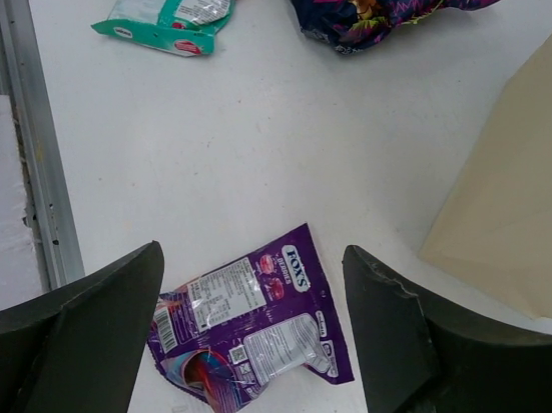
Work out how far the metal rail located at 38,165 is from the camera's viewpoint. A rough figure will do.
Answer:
425 mm
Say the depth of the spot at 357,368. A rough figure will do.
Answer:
338 mm
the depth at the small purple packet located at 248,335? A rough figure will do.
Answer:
316 mm
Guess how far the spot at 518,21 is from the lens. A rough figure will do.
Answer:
414 mm
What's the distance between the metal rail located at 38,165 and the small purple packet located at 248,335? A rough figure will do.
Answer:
303 mm
